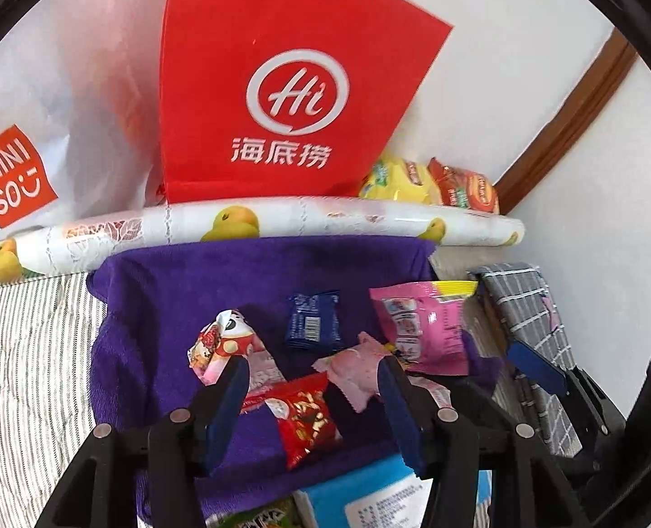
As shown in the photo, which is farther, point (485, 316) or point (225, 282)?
point (485, 316)

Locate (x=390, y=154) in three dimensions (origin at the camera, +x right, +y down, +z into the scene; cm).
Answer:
(10.1, -17.2, 40.4)

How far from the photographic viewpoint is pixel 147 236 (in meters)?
0.198

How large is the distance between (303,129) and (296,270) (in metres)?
0.137

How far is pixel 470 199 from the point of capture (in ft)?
1.526

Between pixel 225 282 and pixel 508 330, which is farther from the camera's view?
pixel 508 330

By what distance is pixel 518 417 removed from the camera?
0.270m

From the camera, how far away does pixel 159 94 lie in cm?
15.7

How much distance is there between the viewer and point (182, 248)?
0.719 feet

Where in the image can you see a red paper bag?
(291, 89)

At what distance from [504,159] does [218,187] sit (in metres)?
0.598

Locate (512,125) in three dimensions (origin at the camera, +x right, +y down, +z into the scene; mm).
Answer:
(377, -291, 418)

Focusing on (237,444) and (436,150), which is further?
(436,150)

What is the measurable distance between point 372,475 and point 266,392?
91 millimetres

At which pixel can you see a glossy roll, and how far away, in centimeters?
[246,225], 23.4 centimeters

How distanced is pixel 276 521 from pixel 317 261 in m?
0.238

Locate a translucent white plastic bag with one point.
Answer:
(46, 124)

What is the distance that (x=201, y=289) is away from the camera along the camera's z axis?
0.231 metres

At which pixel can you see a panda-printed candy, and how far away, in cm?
[223,341], 17.0 cm

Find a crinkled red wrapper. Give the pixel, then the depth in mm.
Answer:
(307,419), 169 mm

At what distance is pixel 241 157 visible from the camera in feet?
0.793

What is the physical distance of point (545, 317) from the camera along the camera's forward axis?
0.376m
